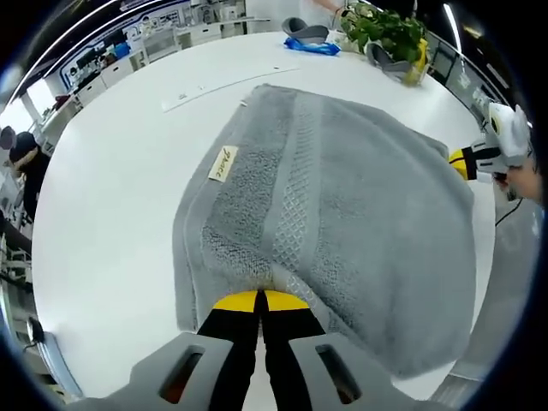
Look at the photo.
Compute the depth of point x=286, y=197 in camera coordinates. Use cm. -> 13.9 centimeters.
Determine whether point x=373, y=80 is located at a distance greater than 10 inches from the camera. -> Yes.
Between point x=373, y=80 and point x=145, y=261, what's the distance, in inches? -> 22.3 inches.
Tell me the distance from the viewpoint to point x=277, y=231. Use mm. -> 127 millimeters.
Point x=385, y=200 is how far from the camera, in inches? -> 5.7 inches.
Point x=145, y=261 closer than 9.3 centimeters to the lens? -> No.
